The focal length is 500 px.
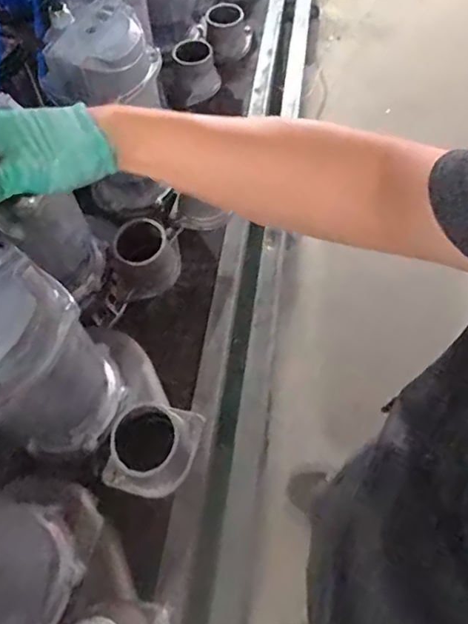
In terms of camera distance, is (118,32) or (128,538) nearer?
(118,32)

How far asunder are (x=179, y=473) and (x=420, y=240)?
38.4cm

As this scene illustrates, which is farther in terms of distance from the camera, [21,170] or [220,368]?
[220,368]

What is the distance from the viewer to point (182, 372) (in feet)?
2.614

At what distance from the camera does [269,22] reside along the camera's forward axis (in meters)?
1.061

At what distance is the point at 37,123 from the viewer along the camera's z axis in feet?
1.095

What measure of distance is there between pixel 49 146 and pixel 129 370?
1.276 ft

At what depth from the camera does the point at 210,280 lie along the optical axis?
33.00 inches

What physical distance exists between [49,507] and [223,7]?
2.708 ft

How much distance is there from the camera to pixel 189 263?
825mm

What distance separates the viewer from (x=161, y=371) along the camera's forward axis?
784 mm

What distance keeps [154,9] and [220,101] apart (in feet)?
0.743

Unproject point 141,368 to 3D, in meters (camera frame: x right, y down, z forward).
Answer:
(-0.121, 0.066, 0.674)

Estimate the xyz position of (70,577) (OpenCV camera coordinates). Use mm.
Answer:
(-169, 258, 580)

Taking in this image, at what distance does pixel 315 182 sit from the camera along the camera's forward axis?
15.69 inches

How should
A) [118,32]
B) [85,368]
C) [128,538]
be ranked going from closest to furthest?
[118,32] < [85,368] < [128,538]

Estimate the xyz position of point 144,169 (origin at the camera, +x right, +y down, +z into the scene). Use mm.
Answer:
(-74, -118, 390)

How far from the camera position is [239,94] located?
102.6cm

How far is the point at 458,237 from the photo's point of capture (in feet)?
1.065

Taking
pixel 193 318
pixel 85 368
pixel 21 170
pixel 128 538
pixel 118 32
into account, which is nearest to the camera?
pixel 21 170

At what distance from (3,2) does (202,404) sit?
653 mm

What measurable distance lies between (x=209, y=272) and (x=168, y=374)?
0.573ft
